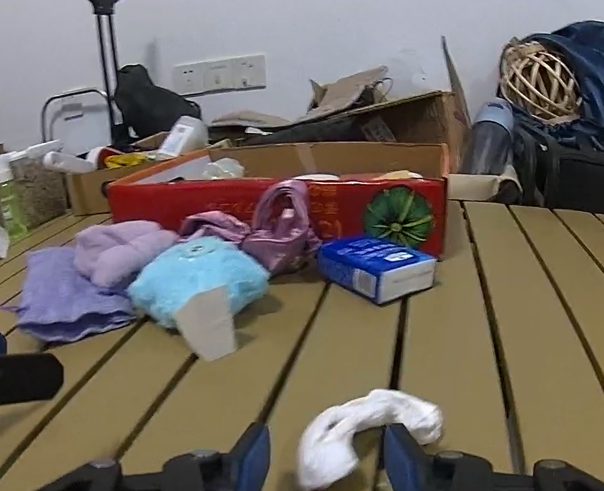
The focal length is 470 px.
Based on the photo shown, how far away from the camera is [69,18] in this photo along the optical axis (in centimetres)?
117.9

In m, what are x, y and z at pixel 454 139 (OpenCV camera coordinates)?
(0.238, -0.175, 0.705)

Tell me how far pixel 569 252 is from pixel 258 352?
30.3 centimetres

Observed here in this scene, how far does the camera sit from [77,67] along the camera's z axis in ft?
4.032

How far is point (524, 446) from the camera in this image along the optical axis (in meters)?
0.170

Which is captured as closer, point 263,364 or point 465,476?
point 465,476

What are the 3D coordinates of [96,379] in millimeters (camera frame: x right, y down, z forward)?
(-120, 73, 244)

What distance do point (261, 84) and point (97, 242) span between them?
0.916m

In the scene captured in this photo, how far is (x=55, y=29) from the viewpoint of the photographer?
1198mm

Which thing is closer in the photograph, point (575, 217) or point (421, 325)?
point (421, 325)

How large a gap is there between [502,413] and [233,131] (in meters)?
0.730

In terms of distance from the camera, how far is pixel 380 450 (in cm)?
17.9

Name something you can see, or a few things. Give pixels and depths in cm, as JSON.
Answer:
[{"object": "crumpled white soft wad", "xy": [330, 454], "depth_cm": 15.6}, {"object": "blue carton", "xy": [377, 270], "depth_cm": 29.7}]

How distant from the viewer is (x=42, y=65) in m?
1.246

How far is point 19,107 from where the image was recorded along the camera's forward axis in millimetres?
1313

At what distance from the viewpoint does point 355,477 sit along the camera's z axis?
0.167 metres

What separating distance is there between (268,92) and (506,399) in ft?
3.485

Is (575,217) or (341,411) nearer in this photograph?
(341,411)
